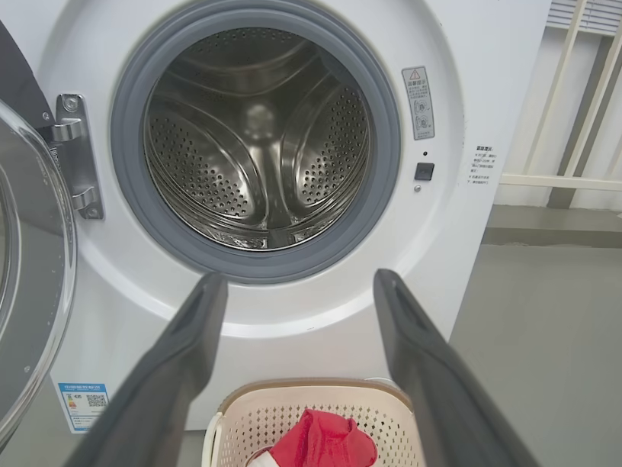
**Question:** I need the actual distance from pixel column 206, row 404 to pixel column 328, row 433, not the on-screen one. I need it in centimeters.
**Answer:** 20.2 cm

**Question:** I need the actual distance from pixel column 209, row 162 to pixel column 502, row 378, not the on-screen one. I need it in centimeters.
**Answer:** 69.9 cm

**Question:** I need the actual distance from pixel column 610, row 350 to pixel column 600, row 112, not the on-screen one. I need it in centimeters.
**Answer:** 96.6 cm

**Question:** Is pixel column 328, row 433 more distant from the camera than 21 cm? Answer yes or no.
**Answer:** yes

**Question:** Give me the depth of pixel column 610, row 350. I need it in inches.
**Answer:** 32.4 in

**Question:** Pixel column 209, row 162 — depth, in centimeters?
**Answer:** 68.6 cm

